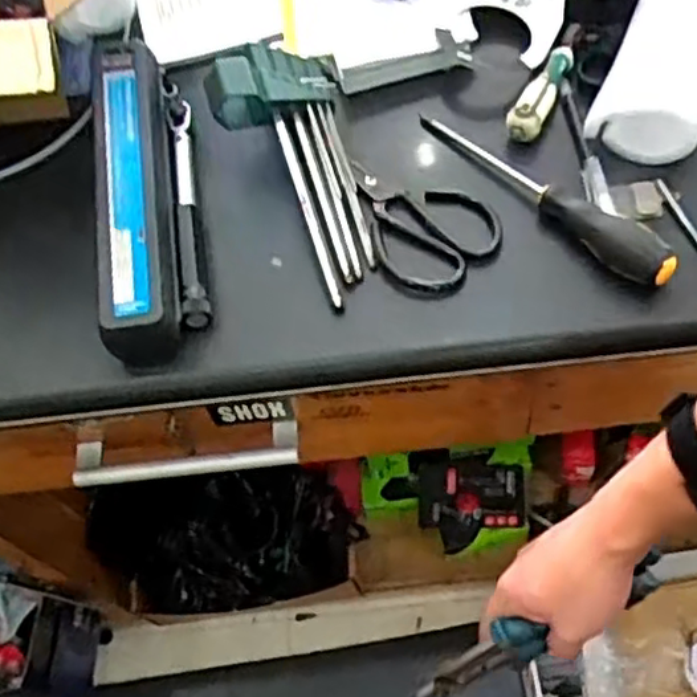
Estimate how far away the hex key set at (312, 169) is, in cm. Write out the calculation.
Opposite edges: (237, 48), (375, 269)
Real span across the line of sight ≈ 18.6 cm
Span in the image = sqrt((375 - 237)^2 + (269 - 48)^2) = 261 px
Focal length ≈ 850 px
Depth = focal length * real span / span in the image = 850 * 18.6 / 261 = 60.6 cm
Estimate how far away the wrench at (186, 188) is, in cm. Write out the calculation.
Opposite edges: (175, 84), (196, 333)
Real span across the line of sight ≈ 17.8 cm
Span in the image = sqrt((196 - 175)^2 + (333 - 84)^2) = 250 px
Depth = focal length * real span / span in the image = 850 * 17.8 / 250 = 60.5 cm
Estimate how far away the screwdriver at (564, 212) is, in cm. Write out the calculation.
Opposite edges: (424, 118), (670, 282)
Real span across the line of sight ≈ 20.6 cm
Span in the image = sqrt((670 - 424)^2 + (282 - 118)^2) = 296 px
Depth = focal length * real span / span in the image = 850 * 20.6 / 296 = 59.2 cm
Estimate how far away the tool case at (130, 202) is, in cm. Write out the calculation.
Opposite edges: (133, 40), (143, 364)
Real span across the line of sight ≈ 23.2 cm
Span in the image = sqrt((143 - 133)^2 + (364 - 40)^2) = 324 px
Depth = focal length * real span / span in the image = 850 * 23.2 / 324 = 60.9 cm
